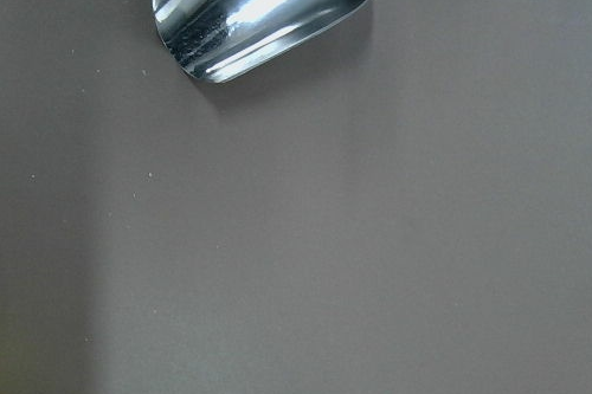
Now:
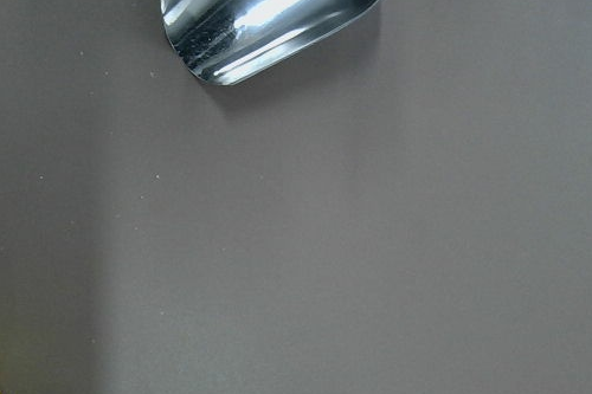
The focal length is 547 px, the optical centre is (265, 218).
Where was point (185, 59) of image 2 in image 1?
[177, 57]
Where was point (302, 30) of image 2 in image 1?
[294, 27]
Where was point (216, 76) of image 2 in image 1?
[208, 73]
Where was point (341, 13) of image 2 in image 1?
[333, 10]
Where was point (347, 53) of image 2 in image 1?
[339, 51]
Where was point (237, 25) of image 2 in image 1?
[229, 22]
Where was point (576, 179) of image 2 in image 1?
[568, 176]
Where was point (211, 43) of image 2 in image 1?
[203, 40]
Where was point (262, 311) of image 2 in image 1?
[255, 309]
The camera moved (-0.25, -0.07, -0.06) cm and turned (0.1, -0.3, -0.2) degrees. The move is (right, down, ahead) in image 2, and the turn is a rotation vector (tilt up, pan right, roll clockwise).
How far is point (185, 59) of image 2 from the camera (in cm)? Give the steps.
Same point in image 1: (177, 57)
Lens distortion: small
Without the rotation = (177, 57) rotated by (-0.1, 0.3, 0.2) degrees = (181, 58)
Parallax in x = 181 − 185 = -4 px, too small to triangulate
Depth ≈ 33.5 cm
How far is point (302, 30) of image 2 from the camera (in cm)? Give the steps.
Same point in image 1: (294, 27)
Lens distortion: small
Without the rotation = (294, 27) rotated by (-0.1, 0.3, 0.2) degrees = (298, 28)
Parallax in x = 298 − 302 = -4 px, too small to triangulate
Depth ≈ 32.2 cm
